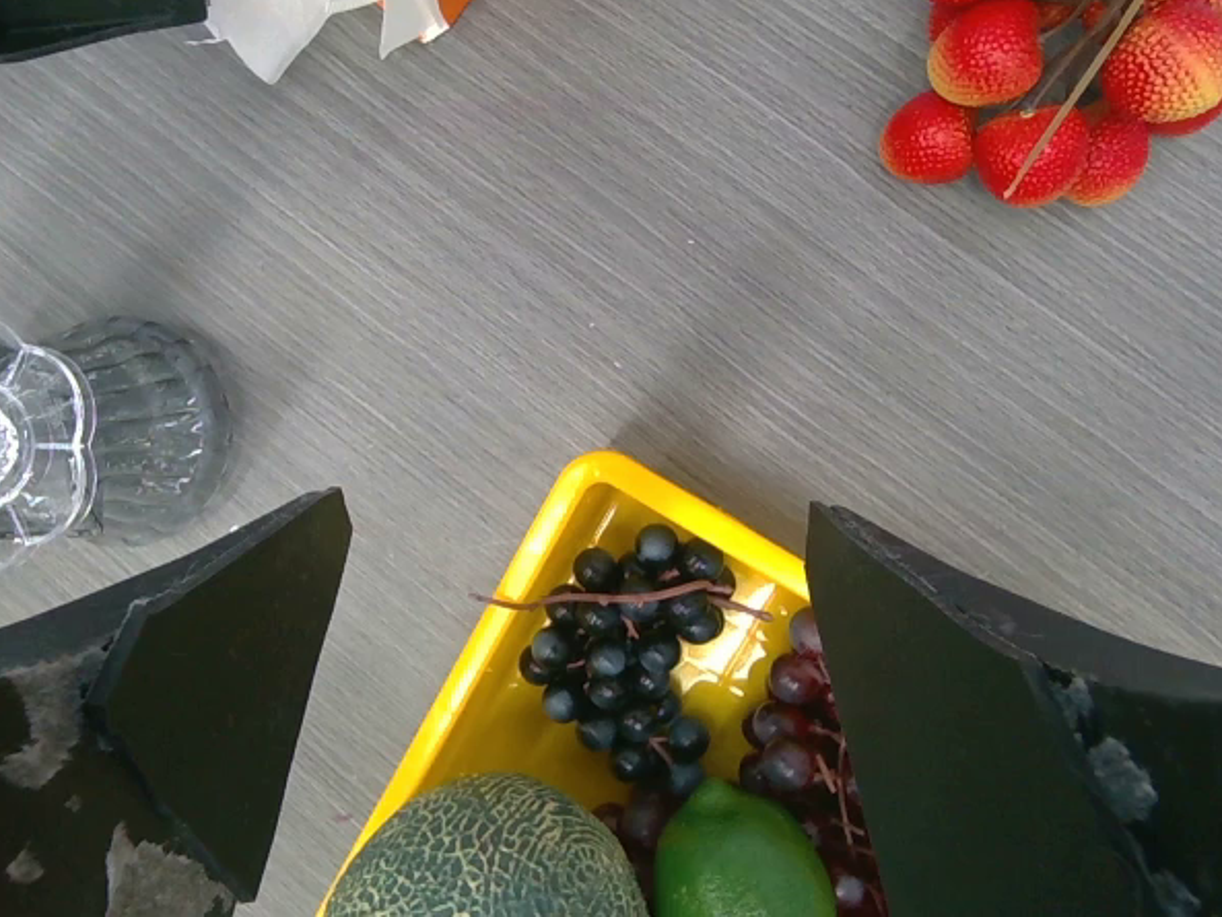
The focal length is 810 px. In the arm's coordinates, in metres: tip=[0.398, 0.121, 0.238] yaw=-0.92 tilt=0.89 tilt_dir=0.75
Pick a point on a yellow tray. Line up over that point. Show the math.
Yellow tray: pixel (485, 726)
Spot straight below the gripper: (631, 472)
Error right in the image ≈ -0.068 m
Error up in the image ≈ -0.118 m
Image right, in the arm's axes = (cos(yaw), sin(yaw)) = (cos(-0.92), sin(-0.92)) = (0.606, -0.796)
Image up, in the arm's axes = (-sin(yaw), cos(yaw)) = (0.796, 0.606)
Move = error right * image right + error up * image up = -0.068 * (0.606, -0.796) + (-0.118) * (0.796, 0.606) = (-0.135, -0.017) m
New position = tip + move = (0.398, 0.121) + (-0.135, -0.017) = (0.263, 0.104) m
Distance to move = sqrt((-0.135)^2 + (-0.017)^2) = 0.136 m
Already lined up (within 0.02 m)? 0.136 >= 0.02, so no
